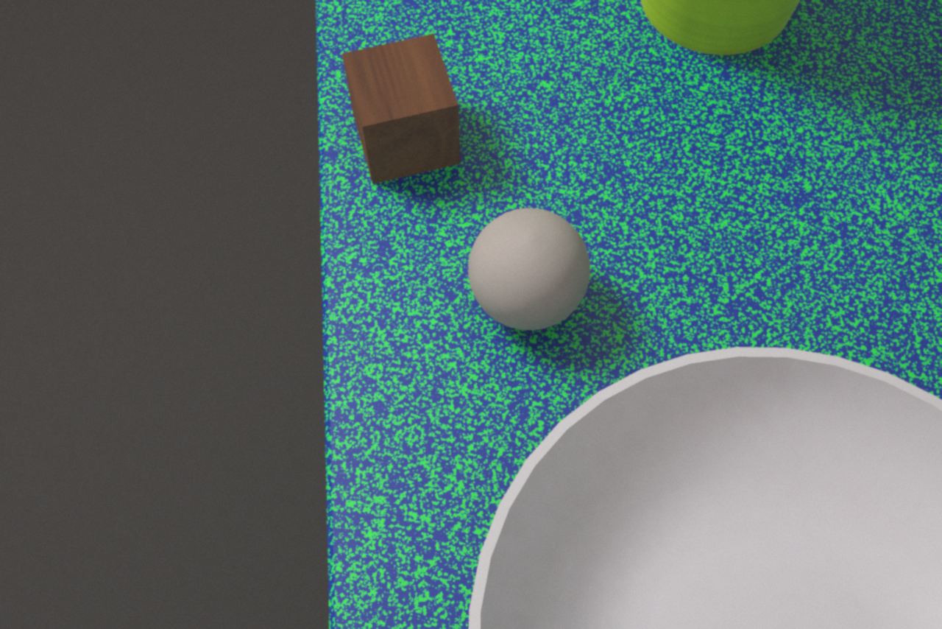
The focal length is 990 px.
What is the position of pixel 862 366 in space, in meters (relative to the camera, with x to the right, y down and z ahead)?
(0.113, 0.015, 0.285)

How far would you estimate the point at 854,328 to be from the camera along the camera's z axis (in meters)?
0.33

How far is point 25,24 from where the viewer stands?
1.30 metres

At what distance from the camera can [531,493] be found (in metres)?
0.28

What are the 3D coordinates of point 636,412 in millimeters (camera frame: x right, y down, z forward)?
(49, 29, 291)

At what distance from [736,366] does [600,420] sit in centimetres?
4.4

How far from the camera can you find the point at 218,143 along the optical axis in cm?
120.4

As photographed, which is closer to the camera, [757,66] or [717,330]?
[717,330]

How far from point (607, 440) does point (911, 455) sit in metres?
0.09

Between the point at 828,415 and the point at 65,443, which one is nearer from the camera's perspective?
the point at 828,415

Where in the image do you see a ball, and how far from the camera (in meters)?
[529, 269], 0.303 meters

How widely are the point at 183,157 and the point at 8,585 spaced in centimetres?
52.0

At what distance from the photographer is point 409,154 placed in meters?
0.35

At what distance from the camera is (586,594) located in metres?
0.29

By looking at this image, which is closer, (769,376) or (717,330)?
(769,376)

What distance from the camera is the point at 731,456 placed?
11.85 inches

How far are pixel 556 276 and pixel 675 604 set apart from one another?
0.10 m

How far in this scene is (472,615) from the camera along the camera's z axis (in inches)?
10.02
